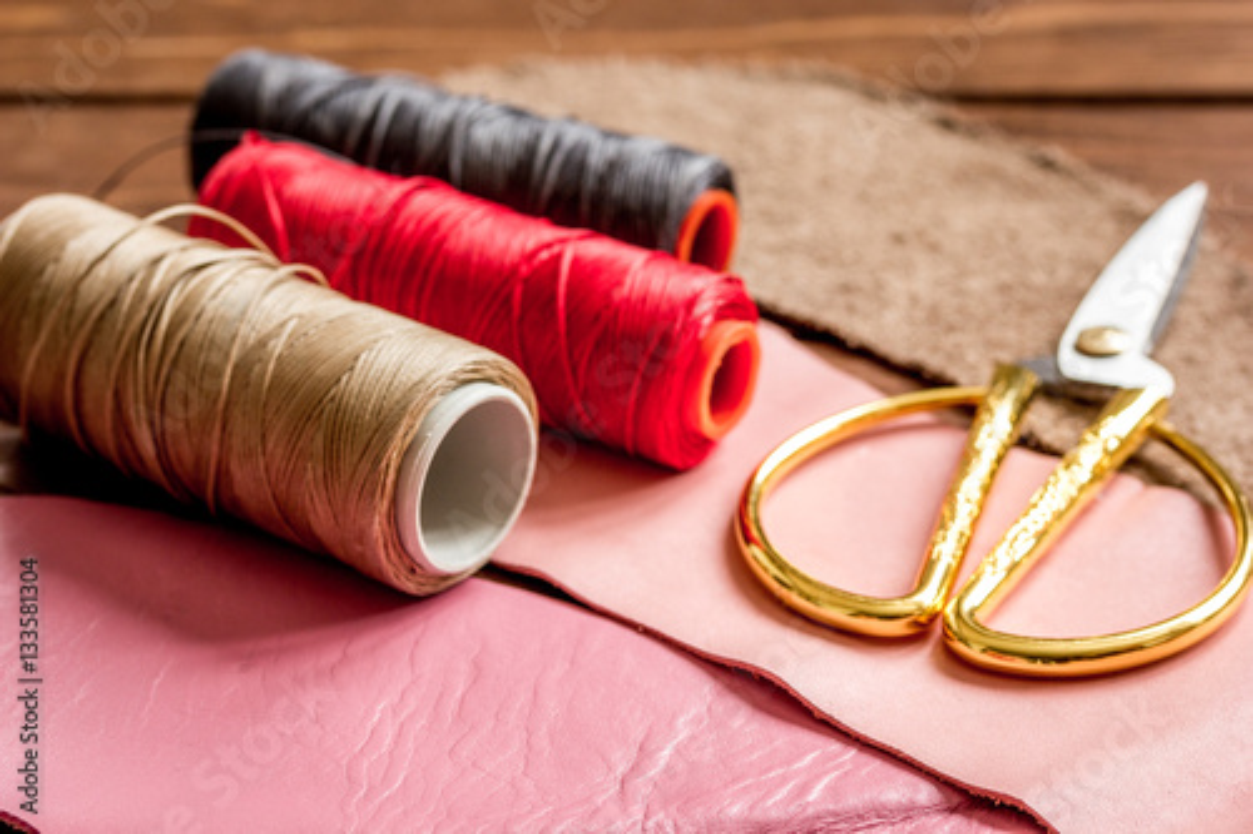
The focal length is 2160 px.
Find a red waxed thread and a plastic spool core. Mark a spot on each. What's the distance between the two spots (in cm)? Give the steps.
Red waxed thread: at (517, 291), depth ≈ 33.9 cm
Plastic spool core: at (464, 477), depth ≈ 32.2 cm
Difference across the image ≈ 2.9 cm
Depth difference = 33.9 − 32.2 = 1.7 cm
Distance = √(difference across the image² + depth difference²) = √(2.9² + 1.7²) = 3.4 cm
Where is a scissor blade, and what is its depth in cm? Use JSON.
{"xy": [1133, 299], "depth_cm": 34.5}
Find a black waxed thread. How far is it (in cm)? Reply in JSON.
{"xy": [462, 146], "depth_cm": 37.7}
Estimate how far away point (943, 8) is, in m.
0.498
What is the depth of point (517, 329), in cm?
34.0
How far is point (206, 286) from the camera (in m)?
0.321
